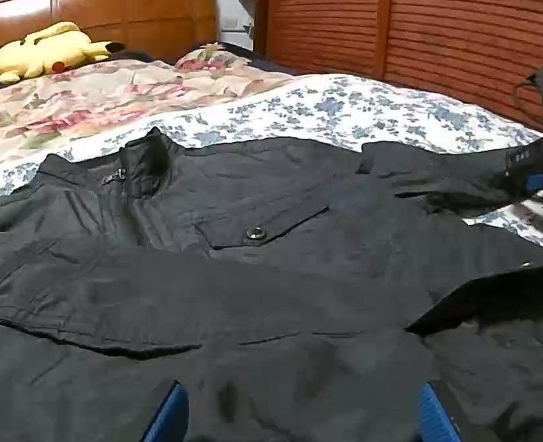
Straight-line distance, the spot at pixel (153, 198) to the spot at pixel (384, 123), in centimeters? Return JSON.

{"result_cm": 38.1}

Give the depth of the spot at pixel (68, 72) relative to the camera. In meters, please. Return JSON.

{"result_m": 1.291}

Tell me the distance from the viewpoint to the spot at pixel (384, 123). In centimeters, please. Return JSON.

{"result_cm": 60.7}

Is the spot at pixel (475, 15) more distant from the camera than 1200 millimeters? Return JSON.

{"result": false}

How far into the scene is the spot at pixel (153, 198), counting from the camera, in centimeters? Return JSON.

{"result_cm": 38.9}

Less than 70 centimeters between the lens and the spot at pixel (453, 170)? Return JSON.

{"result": true}

